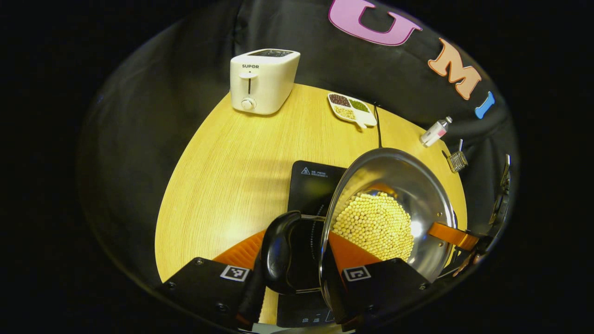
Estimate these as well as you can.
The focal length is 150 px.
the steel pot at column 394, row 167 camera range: 17.8 centimetres.
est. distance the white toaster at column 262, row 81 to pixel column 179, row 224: 33.4 centimetres.
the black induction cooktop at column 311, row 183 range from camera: 21.6 centimetres.
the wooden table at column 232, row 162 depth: 25.7 centimetres.
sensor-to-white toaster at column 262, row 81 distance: 23.6 centimetres.
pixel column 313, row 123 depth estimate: 35.4 centimetres.
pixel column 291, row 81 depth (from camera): 34.1 centimetres.
